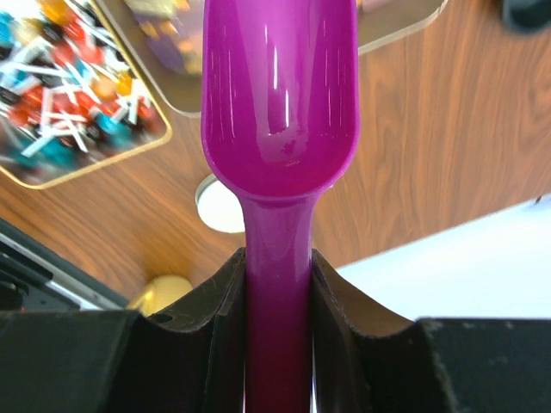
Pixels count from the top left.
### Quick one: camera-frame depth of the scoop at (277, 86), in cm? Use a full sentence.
The camera is separated from the scoop at (277, 86) by 9.8 centimeters.

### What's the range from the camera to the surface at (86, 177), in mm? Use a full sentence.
The camera is separated from the surface at (86, 177) by 301 millimeters.

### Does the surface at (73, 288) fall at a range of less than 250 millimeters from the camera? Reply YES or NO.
NO.

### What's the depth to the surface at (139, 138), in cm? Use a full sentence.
From where the picture was taken, the surface at (139, 138) is about 26.1 centimeters away.

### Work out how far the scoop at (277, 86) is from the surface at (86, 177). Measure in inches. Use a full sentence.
distance from the scoop at (277, 86) to the surface at (86, 177) is roughly 10.5 inches

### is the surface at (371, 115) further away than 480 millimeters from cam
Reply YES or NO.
NO.

